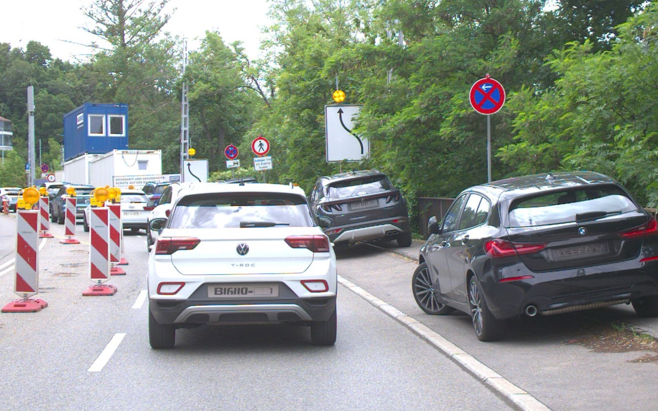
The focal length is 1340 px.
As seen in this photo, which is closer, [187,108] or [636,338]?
[636,338]

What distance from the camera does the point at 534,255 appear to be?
11.8 metres

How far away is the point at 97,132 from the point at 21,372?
210 feet

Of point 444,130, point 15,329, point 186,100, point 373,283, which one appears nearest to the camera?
point 15,329

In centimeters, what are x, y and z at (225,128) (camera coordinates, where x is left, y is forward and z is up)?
(580, 7462, 427)

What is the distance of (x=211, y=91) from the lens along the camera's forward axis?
67.2 metres

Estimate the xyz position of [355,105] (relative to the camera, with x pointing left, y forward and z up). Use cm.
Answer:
(-74, 3762, 278)

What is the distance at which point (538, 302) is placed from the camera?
11709 millimetres

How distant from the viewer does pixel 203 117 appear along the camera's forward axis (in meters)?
76.4

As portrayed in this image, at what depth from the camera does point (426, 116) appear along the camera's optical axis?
27.3 m

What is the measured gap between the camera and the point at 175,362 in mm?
11717

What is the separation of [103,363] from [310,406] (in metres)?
3.30

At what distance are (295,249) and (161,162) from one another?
57023 mm

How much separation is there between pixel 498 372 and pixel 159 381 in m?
2.69

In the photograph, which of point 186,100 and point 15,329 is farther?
point 186,100

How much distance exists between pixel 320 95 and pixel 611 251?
106ft

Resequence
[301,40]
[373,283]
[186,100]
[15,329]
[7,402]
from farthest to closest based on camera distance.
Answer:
[186,100] > [301,40] > [373,283] > [15,329] > [7,402]

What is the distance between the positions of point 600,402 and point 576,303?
2.96 meters

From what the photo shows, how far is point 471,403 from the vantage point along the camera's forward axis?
30.5ft

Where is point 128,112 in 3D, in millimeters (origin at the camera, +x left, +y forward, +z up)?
(11239, 75061, 5209)

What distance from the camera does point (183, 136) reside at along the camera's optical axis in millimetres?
75618

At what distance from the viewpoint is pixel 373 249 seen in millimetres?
28156
